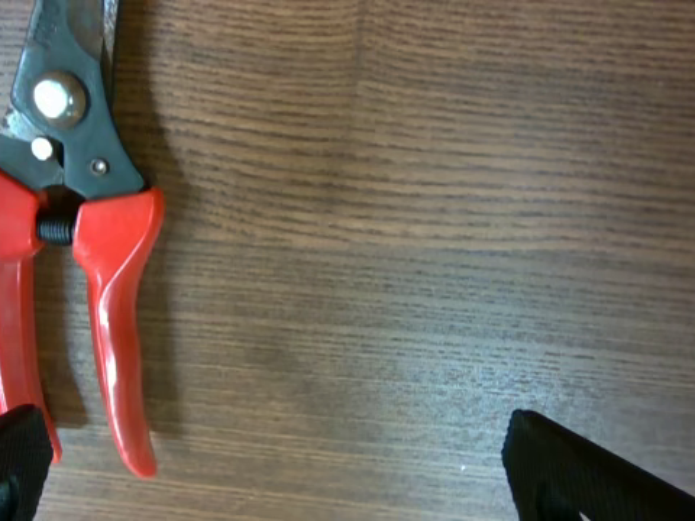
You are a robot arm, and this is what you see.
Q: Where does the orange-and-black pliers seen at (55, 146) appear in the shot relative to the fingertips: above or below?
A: above
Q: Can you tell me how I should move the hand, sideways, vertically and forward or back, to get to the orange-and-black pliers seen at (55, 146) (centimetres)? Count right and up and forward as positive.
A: [-5.7, +4.8, +4.8]
